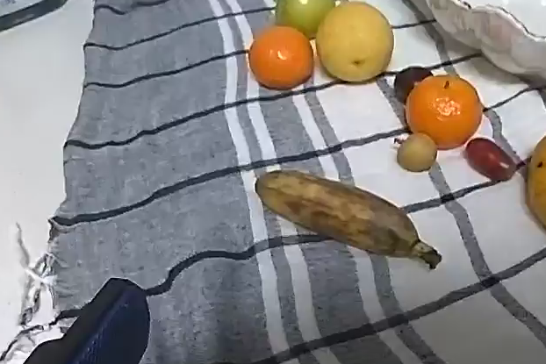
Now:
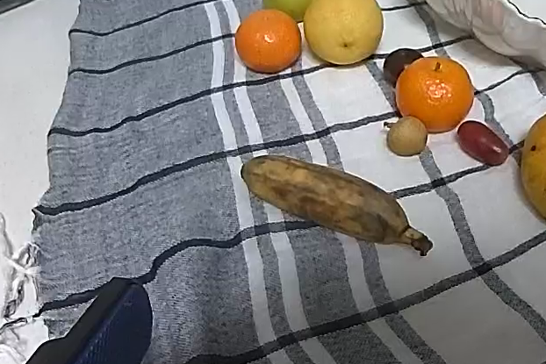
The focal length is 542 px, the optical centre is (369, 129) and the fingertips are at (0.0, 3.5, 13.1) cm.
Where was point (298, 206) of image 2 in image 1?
[311, 220]
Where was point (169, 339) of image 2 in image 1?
[185, 347]
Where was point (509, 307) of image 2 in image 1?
[516, 318]
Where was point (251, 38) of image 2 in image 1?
[264, 54]
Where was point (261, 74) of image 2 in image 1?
[274, 91]
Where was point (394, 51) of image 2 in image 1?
[404, 68]
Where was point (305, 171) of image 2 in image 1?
[318, 186]
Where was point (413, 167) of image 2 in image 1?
[422, 182]
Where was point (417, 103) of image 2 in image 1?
[427, 119]
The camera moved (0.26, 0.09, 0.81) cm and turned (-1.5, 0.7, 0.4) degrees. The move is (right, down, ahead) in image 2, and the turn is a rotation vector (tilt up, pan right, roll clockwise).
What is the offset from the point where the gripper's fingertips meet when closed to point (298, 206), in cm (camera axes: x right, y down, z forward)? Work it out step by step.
Match in image 1: (311, 220)
Lens distortion: small
Corrected for the turn = (311, 220) rotated by (1.5, -0.7, -0.4) degrees = (305, 206)
Disparity in x = 305 - 298 = 7 px, too small to triangulate
Depth by eye ≈ 26.7 cm
Right of the camera = (x - centre x) × depth / focal length = (298 - 369) × 26.7 / 542 = -3.5 cm
Down from the camera = (y - centre y) × depth / focal length = (206 - 129) × 26.7 / 542 = 3.8 cm
From the fingertips = (right, down, depth) - fingertips = (-3.5, 3.8, 26.7) - (0.0, 3.5, 13.1) = (-3.5, 0.3, 13.6) cm
Between the fingers? no
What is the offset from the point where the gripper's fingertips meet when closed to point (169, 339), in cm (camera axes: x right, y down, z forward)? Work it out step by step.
Match in image 1: (185, 347)
Lens distortion: too large to triangulate
Depth by eye ≈ 21.3 cm
Right of the camera ≈ -8.7 cm
Down from the camera ≈ 9.2 cm
From the fingertips = (right, down, depth) - fingertips = (-8.7, 9.2, 21.3) - (0.0, 3.5, 13.1) = (-8.7, 5.7, 8.2) cm
Between the fingers? no
